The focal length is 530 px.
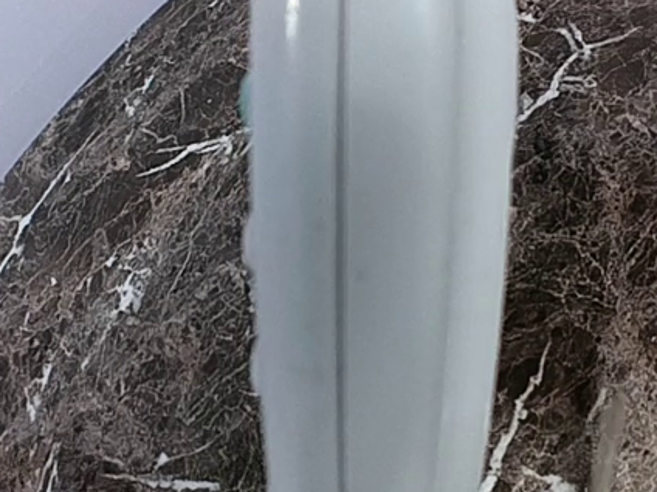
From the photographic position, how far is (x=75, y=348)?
0.336 metres

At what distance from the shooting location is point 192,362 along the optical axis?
298mm

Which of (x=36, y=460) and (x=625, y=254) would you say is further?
(x=36, y=460)

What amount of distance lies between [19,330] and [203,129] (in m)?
0.212

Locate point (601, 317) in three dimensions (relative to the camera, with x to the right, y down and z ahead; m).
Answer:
(0.131, 0.034, 0.230)

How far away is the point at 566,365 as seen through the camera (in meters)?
0.227

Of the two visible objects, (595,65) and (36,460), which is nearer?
(595,65)

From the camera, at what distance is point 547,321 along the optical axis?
24.0cm

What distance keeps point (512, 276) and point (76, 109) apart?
0.410 meters

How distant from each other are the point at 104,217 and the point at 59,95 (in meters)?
0.203

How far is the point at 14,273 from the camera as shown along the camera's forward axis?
0.392 meters

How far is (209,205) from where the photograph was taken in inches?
13.45

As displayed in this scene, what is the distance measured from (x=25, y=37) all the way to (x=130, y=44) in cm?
10.7

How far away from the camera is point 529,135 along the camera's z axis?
11.15 inches

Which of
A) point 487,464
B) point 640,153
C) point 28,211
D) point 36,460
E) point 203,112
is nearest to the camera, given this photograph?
point 487,464

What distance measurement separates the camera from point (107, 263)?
1.163ft

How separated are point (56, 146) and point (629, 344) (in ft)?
1.541

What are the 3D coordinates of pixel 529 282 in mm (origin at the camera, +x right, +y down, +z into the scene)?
(99, 18, 250)

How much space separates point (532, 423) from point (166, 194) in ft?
0.899

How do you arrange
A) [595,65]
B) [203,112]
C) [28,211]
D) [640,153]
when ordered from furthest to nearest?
1. [28,211]
2. [203,112]
3. [595,65]
4. [640,153]

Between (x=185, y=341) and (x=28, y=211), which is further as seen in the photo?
(x=28, y=211)

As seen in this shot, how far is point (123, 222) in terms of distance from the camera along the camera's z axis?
365mm

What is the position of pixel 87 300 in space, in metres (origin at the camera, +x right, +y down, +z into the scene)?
(-0.170, 0.037, 0.348)
